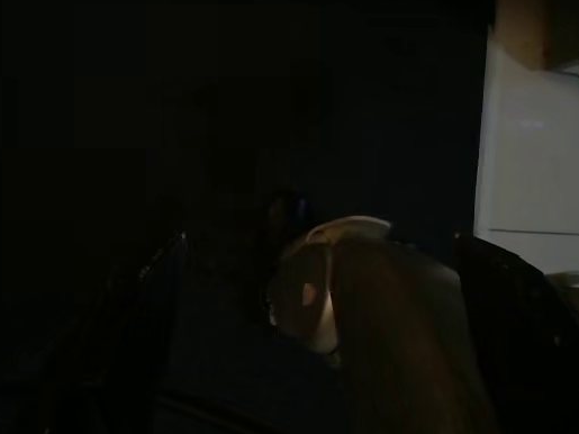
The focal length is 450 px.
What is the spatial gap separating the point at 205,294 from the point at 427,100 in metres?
0.406

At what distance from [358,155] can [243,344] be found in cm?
29.3

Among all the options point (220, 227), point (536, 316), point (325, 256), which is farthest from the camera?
point (220, 227)

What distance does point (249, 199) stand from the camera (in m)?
0.584

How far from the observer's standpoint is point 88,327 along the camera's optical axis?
0.238 feet

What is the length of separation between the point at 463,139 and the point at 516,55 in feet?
0.548

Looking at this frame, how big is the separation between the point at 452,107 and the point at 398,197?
6.16 inches

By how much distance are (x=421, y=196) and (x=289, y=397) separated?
0.329 m

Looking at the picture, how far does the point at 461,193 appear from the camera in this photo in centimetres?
65.7

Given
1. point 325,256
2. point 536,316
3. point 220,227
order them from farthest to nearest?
point 220,227 > point 325,256 > point 536,316

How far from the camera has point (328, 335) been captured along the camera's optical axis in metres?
0.280

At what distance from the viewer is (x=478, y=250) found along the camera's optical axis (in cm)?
9.9

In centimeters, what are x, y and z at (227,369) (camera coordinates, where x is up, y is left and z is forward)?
(-19.5, 7.9, 58.1)

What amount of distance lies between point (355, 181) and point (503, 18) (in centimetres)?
34.8

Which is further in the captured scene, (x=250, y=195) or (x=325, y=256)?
(x=250, y=195)

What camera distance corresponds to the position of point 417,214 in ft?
2.080

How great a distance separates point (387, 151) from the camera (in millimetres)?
623

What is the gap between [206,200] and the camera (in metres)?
0.572

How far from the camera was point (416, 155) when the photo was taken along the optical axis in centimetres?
63.5

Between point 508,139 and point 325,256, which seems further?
point 508,139

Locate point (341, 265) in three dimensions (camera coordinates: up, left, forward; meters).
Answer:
(-0.025, -0.027, 0.235)

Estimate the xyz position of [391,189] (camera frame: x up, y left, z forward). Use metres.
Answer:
(0.039, -0.143, 0.627)

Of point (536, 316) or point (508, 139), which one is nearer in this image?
point (536, 316)
